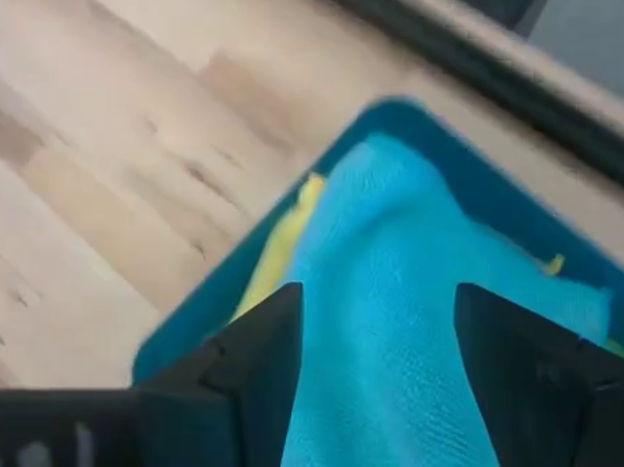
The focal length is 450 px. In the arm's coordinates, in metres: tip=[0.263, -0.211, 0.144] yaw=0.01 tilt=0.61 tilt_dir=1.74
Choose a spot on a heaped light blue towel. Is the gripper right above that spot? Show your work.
Heaped light blue towel: at (392, 246)
Spot straight below the gripper: (382, 311)
Error right in the image: about 0.004 m
Error up in the image: about 0.027 m
Image right, in the arm's axes = (cos(yaw), sin(yaw)) = (cos(0.01), sin(0.01)) = (1.000, 0.010)
Image up, in the arm's axes = (-sin(yaw), cos(yaw)) = (-0.010, 1.000)
Move = error right * image right + error up * image up = 0.004 * (1.000, 0.010) + 0.027 * (-0.010, 1.000) = (0.004, 0.027) m
New position = tip + move = (0.263, -0.211) + (0.004, 0.027) = (0.267, -0.184) m
Length of the move = sqrt(0.004^2 + 0.027^2) = 0.027 m
Lined up (within 0.02 m)? 0.027 >= 0.02, so no
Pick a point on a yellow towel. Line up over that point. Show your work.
Yellow towel: at (282, 241)
Spot straight below the gripper: (382, 311)
Error right in the image: about -0.044 m
Error up in the image: about 0.031 m
Image right, in the arm's axes = (cos(yaw), sin(yaw)) = (cos(0.01), sin(0.01)) = (1.000, 0.010)
Image up, in the arm's axes = (-sin(yaw), cos(yaw)) = (-0.010, 1.000)
Move = error right * image right + error up * image up = -0.044 * (1.000, 0.010) + 0.031 * (-0.010, 1.000) = (-0.044, 0.031) m
New position = tip + move = (0.263, -0.211) + (-0.044, 0.031) = (0.219, -0.180) m
Length of the move = sqrt((-0.044)^2 + 0.031^2) = 0.054 m
Lined up before the move (within 0.02 m)? 0.054 >= 0.02, so no
